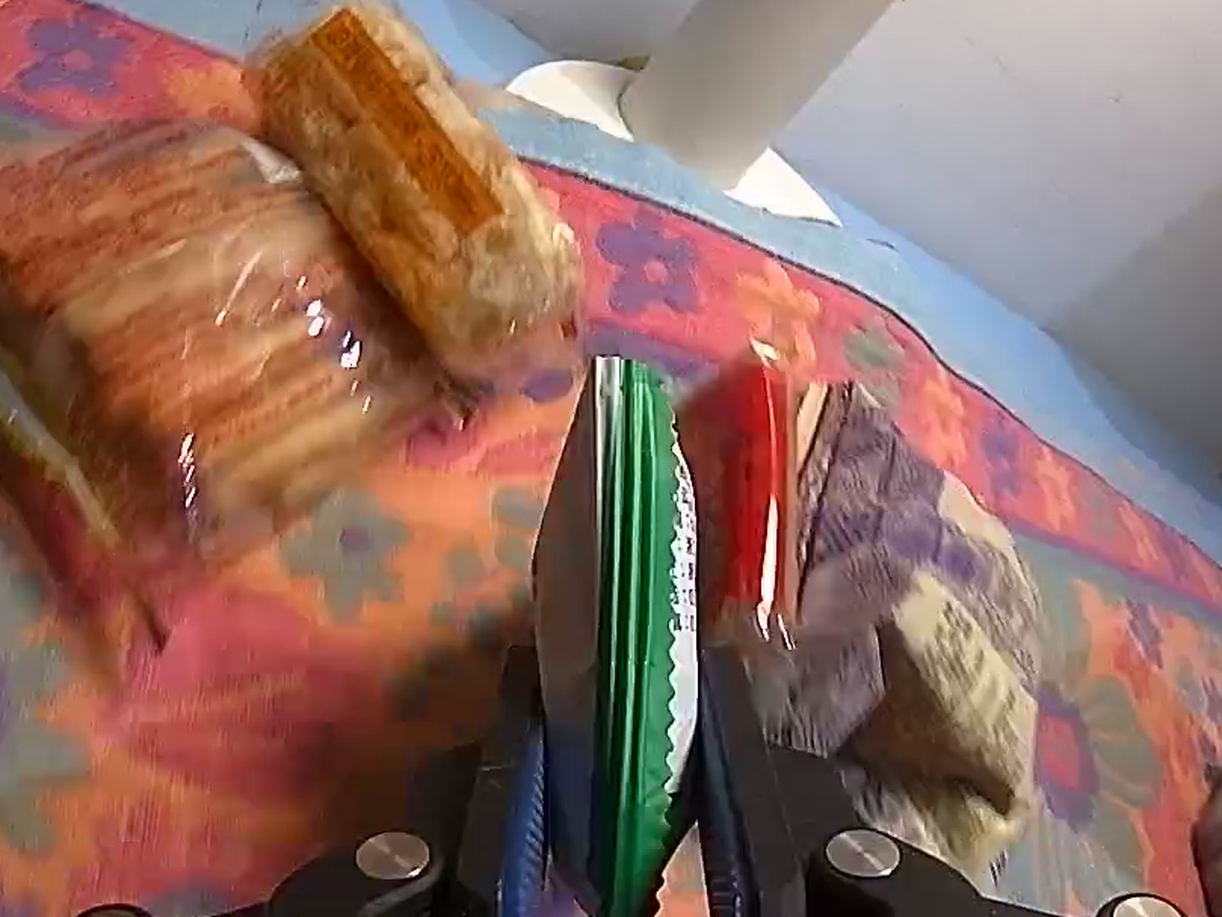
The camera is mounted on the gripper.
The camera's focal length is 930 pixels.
If a depth image from this camera shows near things brighter, would the orange-labelled bar appear brighter than the green-and-white packet located at column 630, row 654?
no
If the camera moved only as far as the green-and-white packet located at column 630, row 654 is away, would it still fall short of the orange-labelled bar?
yes
Starting at the orange-labelled bar in the picture, which horizontal direction leads toward the green-and-white packet located at column 630, row 654, right or left?
right
A cursor meant for the orange-labelled bar was placed on the green-and-white packet located at column 630, row 654 by mistake. Which direction, as seen in this photo, corrects it: left or right?
left
